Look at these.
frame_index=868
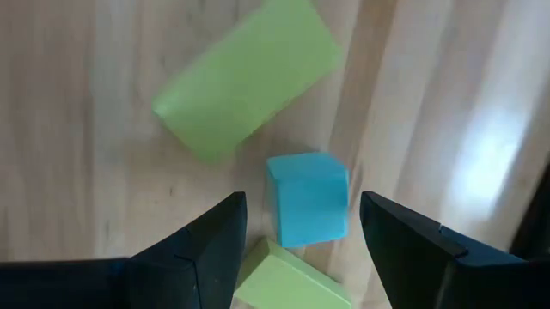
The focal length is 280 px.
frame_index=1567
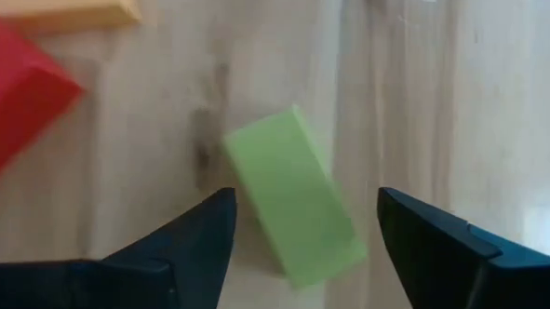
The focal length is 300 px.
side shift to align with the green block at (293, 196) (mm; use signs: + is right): -6
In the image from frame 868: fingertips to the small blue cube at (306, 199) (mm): 5
